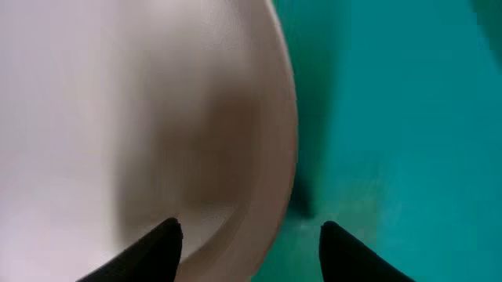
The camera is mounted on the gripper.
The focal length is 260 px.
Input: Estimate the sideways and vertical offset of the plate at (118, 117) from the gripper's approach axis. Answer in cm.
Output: Left by 5.0 cm, then up by 3.8 cm
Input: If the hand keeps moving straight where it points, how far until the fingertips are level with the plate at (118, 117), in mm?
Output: 20 mm
